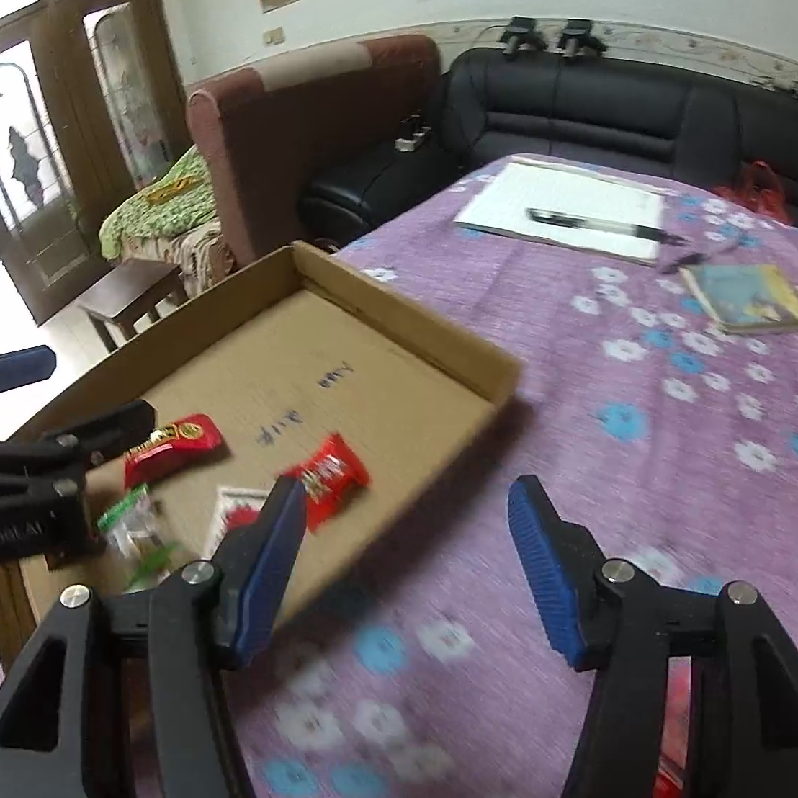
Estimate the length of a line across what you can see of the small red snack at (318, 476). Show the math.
Physical size ≈ 2.8 cm
Edge pixels: (305, 461), (343, 504)
Size in the image = √((343 - 305)² + (504 - 461)²) = 57 px
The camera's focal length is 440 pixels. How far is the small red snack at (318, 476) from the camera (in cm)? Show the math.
Distance = focal length × physical size / size in the image = 440 × 2.8 / 57 = 21.6 cm
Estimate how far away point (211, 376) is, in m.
0.274
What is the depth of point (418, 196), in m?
1.234
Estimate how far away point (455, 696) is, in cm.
13.8
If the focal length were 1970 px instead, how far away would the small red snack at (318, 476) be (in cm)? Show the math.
Distance = focal length × physical size / size in the image = 1970 × 2.8 / 57 = 96.8 cm
